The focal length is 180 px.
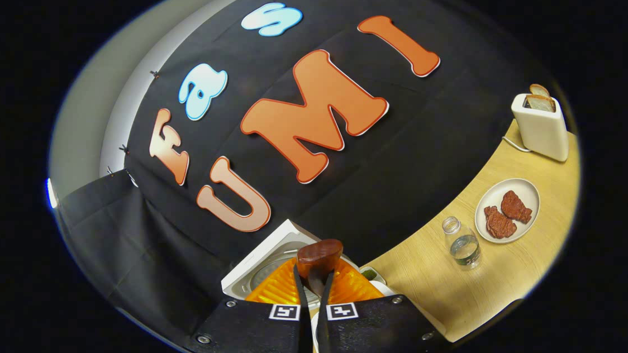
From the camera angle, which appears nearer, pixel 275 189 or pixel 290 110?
pixel 290 110

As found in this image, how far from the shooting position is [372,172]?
1.733 feet

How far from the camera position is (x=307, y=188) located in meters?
0.566

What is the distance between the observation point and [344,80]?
1.454 feet

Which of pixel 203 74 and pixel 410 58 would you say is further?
pixel 203 74

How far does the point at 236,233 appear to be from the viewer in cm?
70.2

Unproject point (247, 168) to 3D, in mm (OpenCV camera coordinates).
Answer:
(-223, -28, 566)

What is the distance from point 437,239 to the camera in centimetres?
40.5

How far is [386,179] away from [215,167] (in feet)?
1.934

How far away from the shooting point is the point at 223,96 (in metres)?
0.490

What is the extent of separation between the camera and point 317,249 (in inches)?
4.30

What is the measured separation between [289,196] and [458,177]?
629mm

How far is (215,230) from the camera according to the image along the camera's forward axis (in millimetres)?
715

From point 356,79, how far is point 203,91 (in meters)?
0.535

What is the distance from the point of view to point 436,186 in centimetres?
52.1

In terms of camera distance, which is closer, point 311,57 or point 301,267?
point 301,267

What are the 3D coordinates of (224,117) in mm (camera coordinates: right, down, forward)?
(-299, -227, 515)

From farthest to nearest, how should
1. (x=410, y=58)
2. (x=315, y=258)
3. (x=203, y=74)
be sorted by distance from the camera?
(x=203, y=74)
(x=410, y=58)
(x=315, y=258)

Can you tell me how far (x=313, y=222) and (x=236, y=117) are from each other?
18.94 inches

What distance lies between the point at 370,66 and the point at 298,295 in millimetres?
594

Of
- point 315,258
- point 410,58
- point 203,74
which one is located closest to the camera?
point 315,258

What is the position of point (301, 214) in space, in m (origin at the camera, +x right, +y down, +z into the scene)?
(-0.043, 0.150, 0.603)
